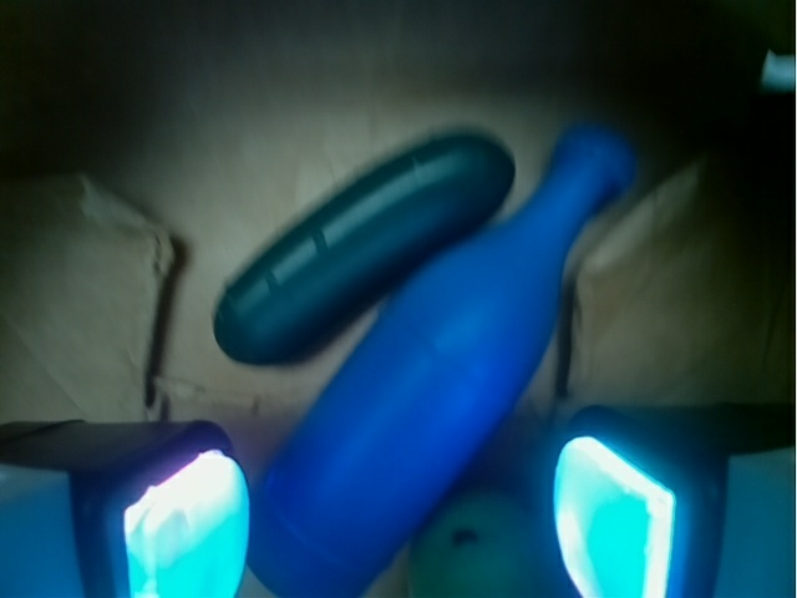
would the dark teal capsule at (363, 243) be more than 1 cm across Yes.
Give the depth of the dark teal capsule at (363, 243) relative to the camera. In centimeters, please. Around 8.1 cm.
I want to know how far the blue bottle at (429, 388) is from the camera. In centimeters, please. Around 7.4 cm.
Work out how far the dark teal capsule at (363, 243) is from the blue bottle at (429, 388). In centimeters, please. Around 3.0 cm.
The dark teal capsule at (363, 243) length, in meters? Around 0.071 m.
